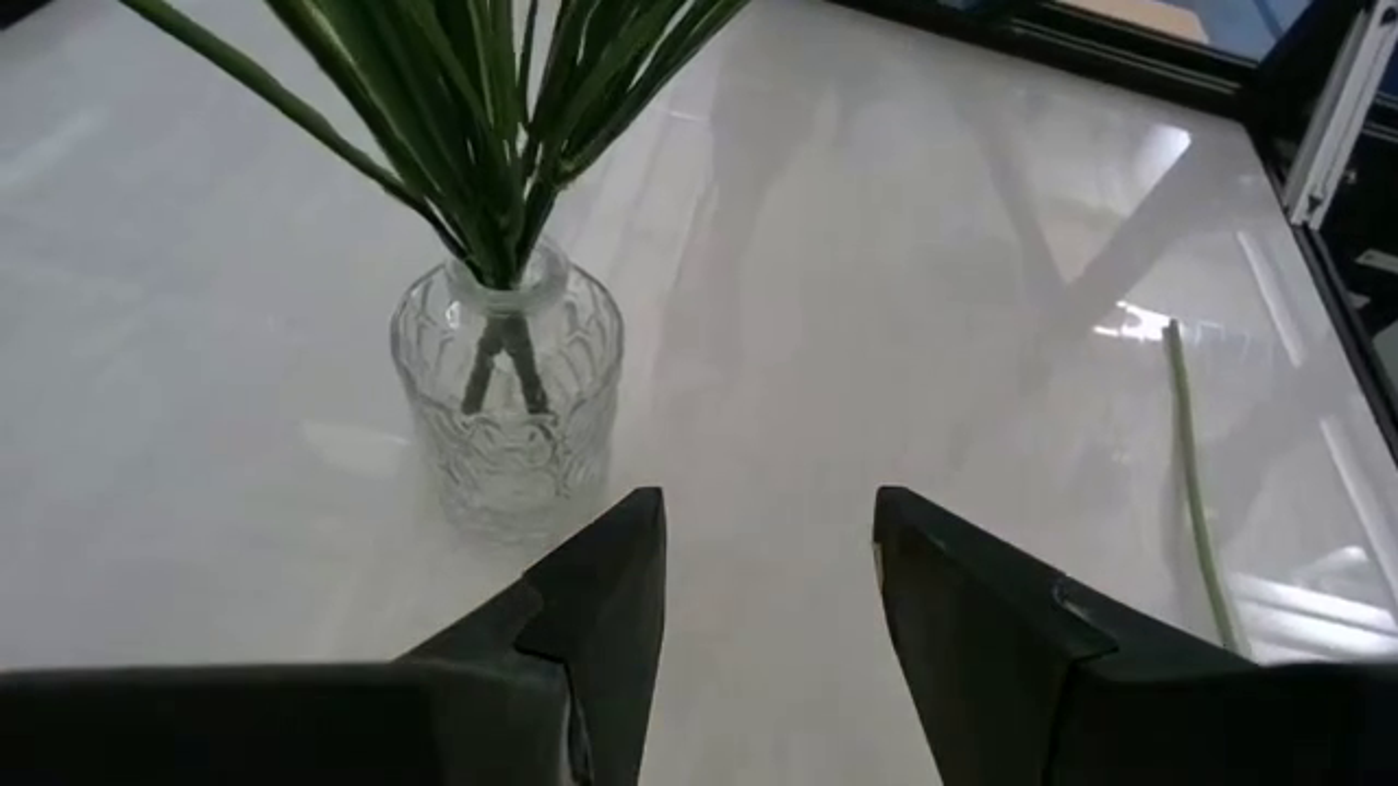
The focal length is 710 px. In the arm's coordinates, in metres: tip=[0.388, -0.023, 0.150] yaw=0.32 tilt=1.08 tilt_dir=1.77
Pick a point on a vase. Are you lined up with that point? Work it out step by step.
Vase: at (507, 352)
Spot straight below the gripper: (637, 774)
Gap right in the picture ≈ -0.052 m
Gap up in the picture ≈ 0.071 m
Picture right, in the arm's axes = (cos(yaw), sin(yaw)) = (cos(0.32), sin(0.32)) = (0.949, 0.315)
Picture up, in the arm's axes = (-sin(yaw), cos(yaw)) = (-0.315, 0.949)
Move = gap right * picture right + gap up * picture up = -0.052 * (0.949, 0.315) + 0.071 * (-0.315, 0.949) = (-0.072, 0.051) m
Target = tip + move = (0.388, -0.023) + (-0.072, 0.051) = (0.316, 0.028) m
Length of the move = sqrt((-0.072)^2 + 0.051^2) = 0.088 m
Lined up (within 0.02 m)? 0.088 >= 0.02, so no
